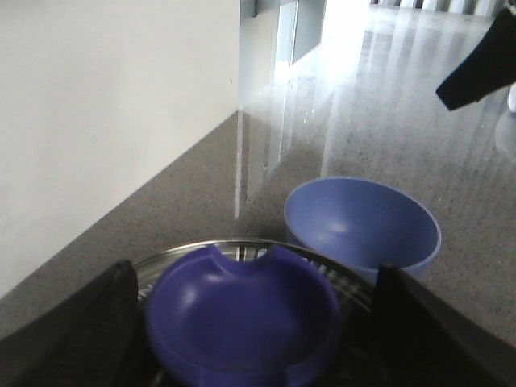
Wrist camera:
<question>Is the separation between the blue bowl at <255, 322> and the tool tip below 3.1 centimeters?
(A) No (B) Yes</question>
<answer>B</answer>
